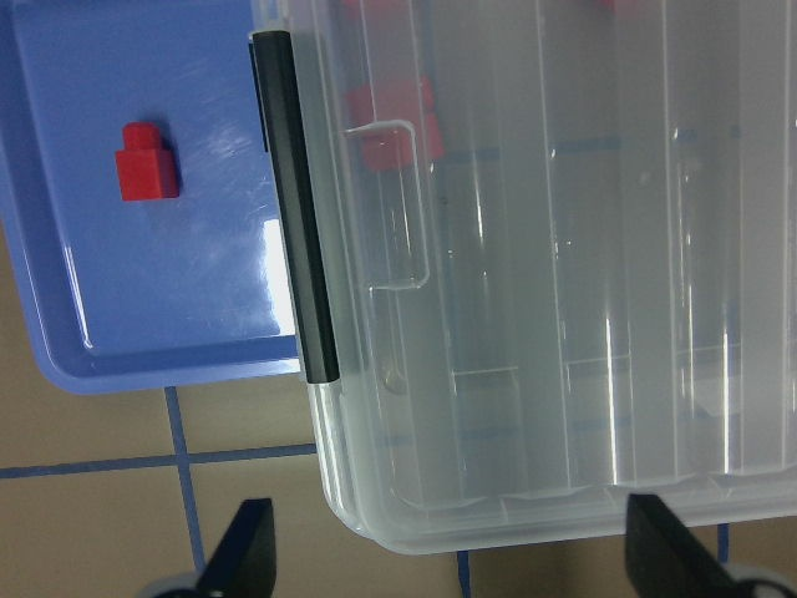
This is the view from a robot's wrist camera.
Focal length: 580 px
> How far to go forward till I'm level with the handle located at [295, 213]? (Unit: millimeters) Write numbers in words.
One hundred thirty-six millimetres
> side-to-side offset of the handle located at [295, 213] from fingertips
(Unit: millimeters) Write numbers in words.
Sixty-six millimetres to the left
